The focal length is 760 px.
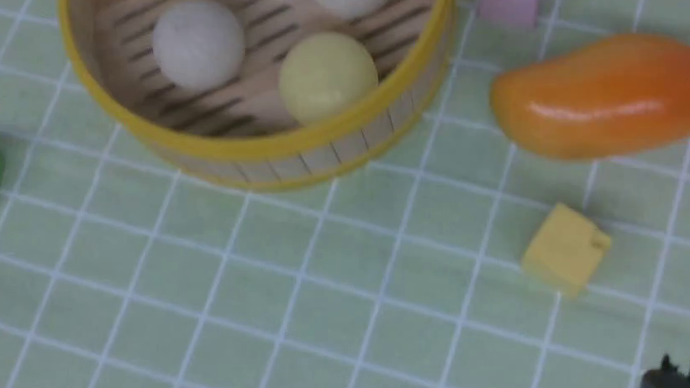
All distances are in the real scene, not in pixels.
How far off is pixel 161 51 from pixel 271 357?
0.604ft

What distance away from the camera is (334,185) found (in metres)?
0.463

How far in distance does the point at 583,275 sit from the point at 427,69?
0.142 metres

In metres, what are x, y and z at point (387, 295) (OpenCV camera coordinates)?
(0.024, 0.058, 0.436)

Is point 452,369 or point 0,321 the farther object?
point 0,321

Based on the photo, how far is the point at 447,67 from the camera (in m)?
0.475

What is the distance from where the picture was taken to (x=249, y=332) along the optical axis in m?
0.442

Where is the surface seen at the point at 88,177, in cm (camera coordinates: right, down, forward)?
(-15.9, -1.0, 48.6)

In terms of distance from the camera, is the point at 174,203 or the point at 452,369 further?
the point at 174,203

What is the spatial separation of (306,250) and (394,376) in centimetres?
9.1

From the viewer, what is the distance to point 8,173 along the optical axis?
49.7 cm

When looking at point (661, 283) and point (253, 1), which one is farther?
point (253, 1)

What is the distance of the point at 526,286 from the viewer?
42.4 cm

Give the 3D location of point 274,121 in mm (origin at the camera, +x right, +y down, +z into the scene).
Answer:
(-41, -42, 446)

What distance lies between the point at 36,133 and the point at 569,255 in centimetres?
33.9

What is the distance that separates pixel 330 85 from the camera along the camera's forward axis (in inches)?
16.41

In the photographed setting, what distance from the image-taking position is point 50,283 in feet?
1.547

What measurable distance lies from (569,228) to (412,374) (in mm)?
118

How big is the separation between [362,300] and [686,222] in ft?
0.617

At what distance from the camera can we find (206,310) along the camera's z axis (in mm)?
451

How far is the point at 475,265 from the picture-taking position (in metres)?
0.433
